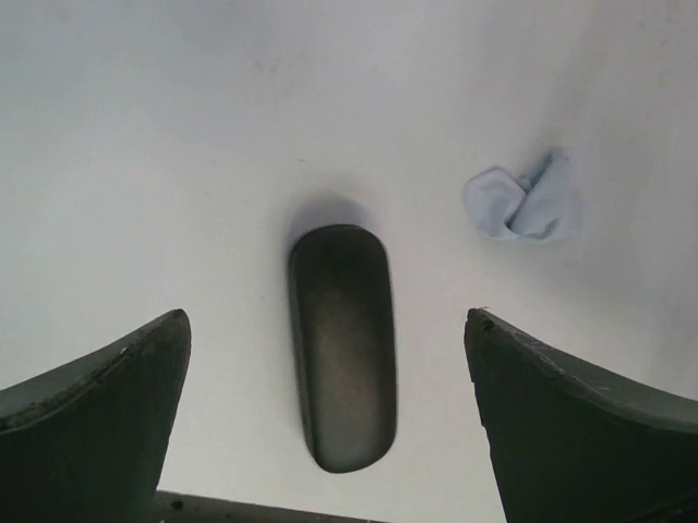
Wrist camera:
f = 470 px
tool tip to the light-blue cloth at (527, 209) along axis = 0.171 meters
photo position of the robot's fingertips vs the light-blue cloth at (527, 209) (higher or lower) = lower
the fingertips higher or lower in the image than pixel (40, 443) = higher
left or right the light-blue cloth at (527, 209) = right
